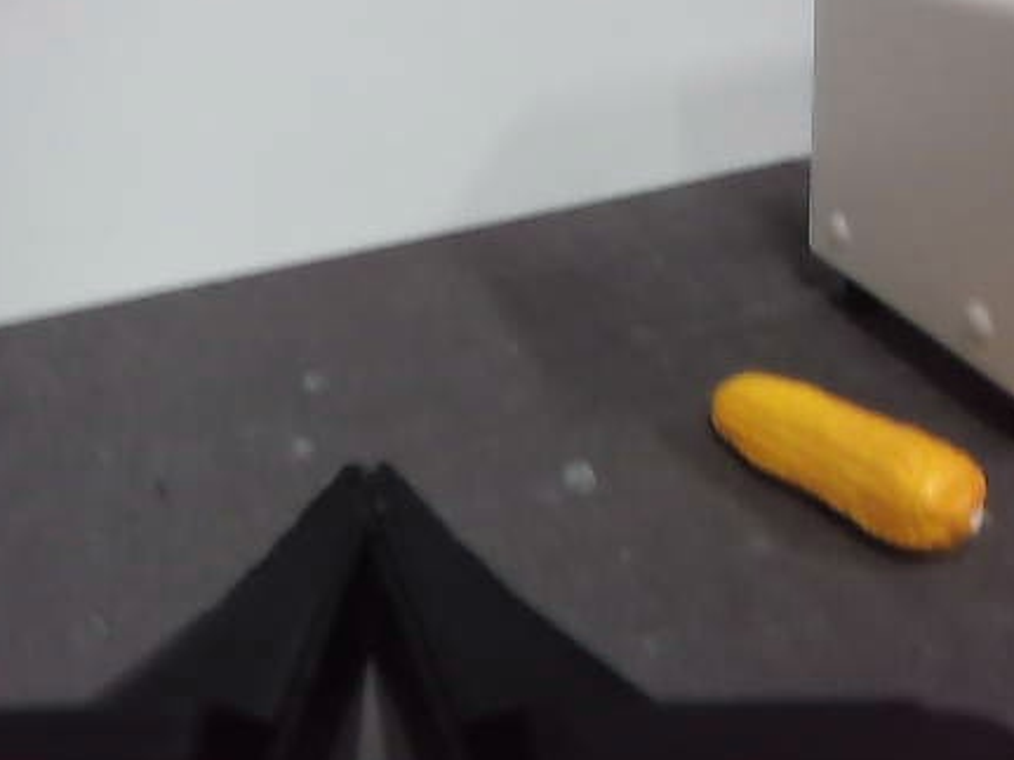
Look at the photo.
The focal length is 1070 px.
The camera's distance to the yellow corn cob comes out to 43.9 centimetres.
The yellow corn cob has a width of 4.4 centimetres.
